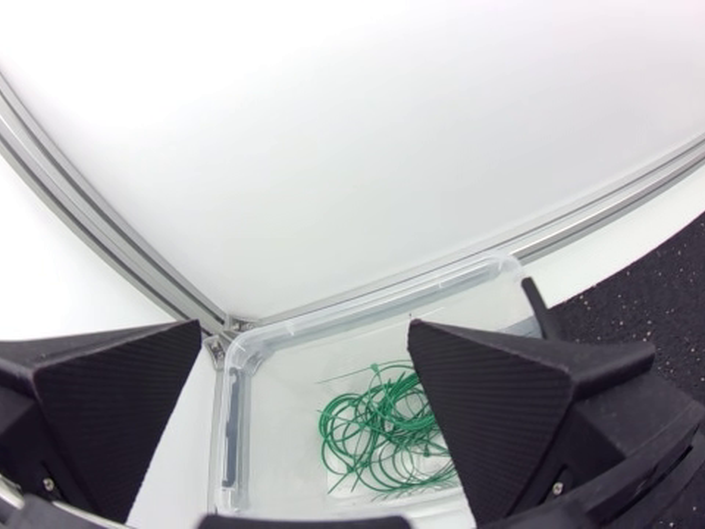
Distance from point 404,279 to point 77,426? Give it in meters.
~0.442 m

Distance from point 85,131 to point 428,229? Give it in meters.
~0.419 m

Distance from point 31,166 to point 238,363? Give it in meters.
~0.395 m

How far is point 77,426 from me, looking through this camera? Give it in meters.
~0.036 m

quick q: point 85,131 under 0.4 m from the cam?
Yes

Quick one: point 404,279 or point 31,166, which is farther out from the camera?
Point 404,279

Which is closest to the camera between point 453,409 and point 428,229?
Point 453,409

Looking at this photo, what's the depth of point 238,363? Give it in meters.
~0.473 m

